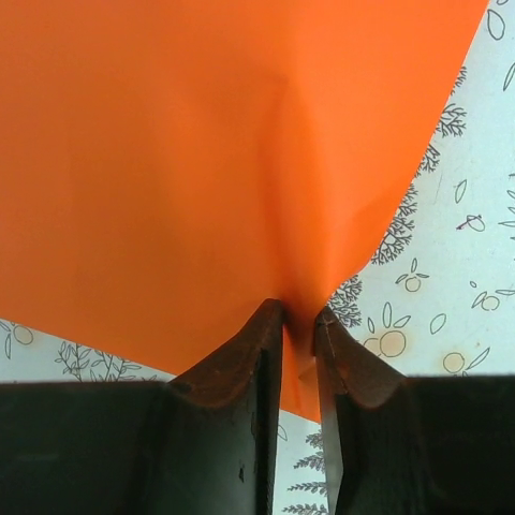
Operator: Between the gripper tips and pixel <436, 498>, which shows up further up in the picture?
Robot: The gripper tips are further up in the picture.
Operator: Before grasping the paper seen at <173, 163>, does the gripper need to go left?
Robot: Yes
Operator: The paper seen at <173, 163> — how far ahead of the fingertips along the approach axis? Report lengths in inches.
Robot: The paper seen at <173, 163>: 1.2 in.
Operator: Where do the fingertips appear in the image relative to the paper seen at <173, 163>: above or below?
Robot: In the image, the fingertips are below the paper seen at <173, 163>.
